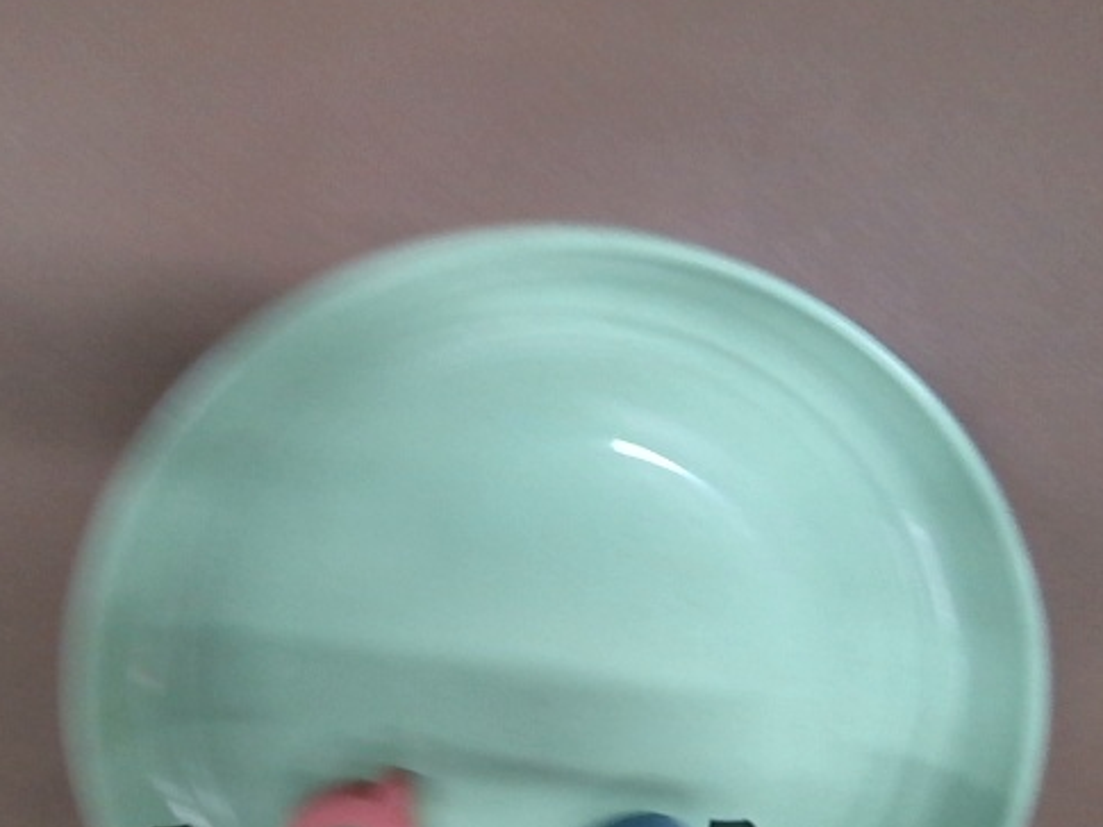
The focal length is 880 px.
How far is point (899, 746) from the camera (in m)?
0.20
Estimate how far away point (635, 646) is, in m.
0.20
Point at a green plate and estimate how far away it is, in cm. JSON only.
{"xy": [551, 425], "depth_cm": 18.9}
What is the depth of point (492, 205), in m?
0.18
